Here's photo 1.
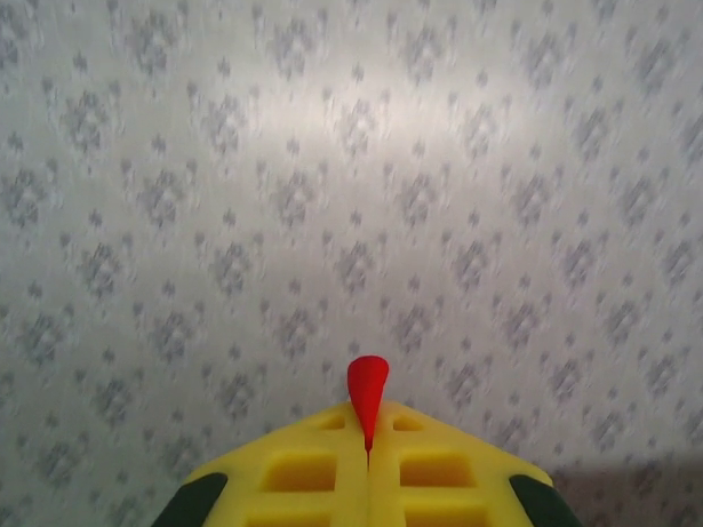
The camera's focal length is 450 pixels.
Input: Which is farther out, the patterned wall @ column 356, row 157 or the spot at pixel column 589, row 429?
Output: spot at pixel column 589, row 429
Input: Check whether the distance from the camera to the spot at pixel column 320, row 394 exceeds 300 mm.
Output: Yes
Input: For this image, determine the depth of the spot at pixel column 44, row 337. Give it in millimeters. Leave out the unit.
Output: 414
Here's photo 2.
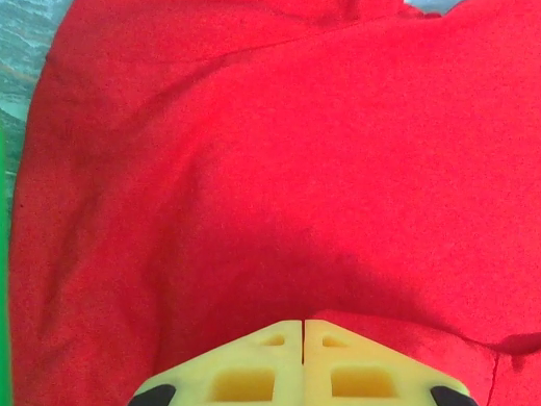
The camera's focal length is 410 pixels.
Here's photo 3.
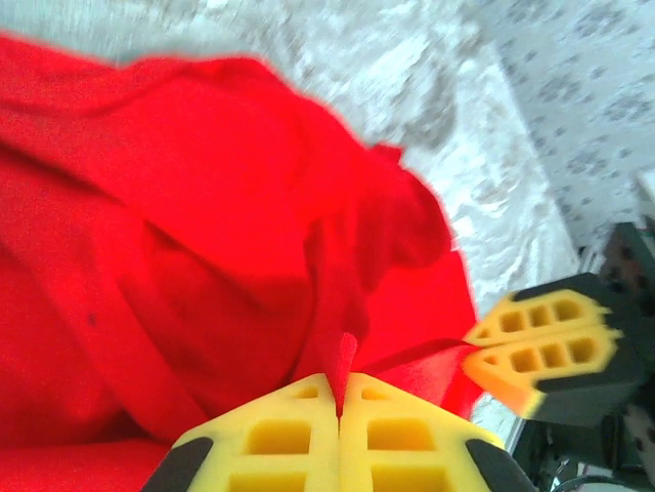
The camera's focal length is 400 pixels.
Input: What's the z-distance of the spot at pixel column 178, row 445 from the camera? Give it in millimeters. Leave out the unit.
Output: 62
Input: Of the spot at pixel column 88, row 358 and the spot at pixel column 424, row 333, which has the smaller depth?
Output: spot at pixel column 88, row 358
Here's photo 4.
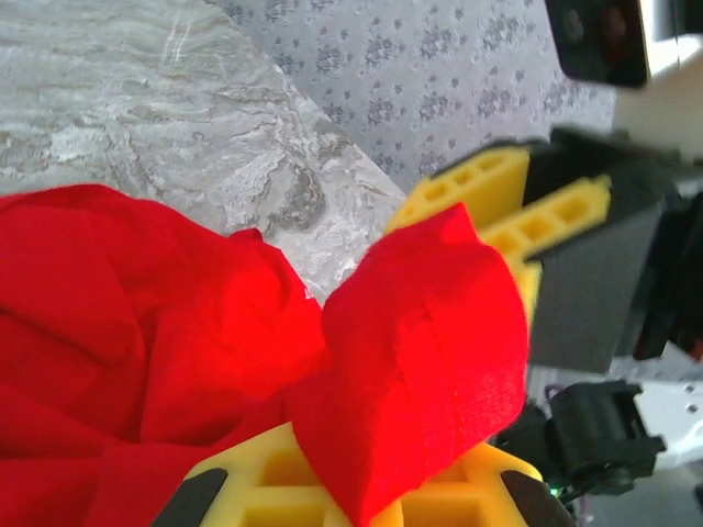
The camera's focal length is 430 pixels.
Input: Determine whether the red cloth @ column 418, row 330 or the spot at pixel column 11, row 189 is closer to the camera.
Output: red cloth @ column 418, row 330
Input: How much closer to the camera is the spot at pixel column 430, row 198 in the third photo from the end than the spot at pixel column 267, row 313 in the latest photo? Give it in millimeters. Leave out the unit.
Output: 105
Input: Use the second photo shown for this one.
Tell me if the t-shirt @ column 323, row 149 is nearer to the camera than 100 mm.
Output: No
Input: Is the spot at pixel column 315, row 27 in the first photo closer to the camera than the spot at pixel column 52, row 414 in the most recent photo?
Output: No
